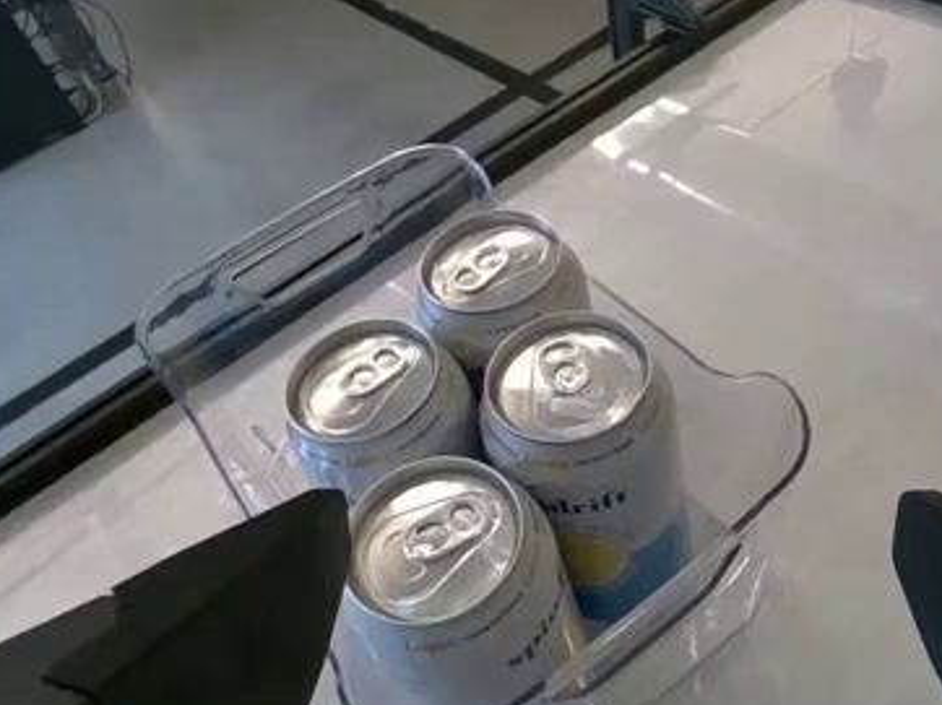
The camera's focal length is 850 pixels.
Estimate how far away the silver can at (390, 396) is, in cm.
28.8
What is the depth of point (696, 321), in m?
0.45
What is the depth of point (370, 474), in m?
0.28
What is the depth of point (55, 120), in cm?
255.9
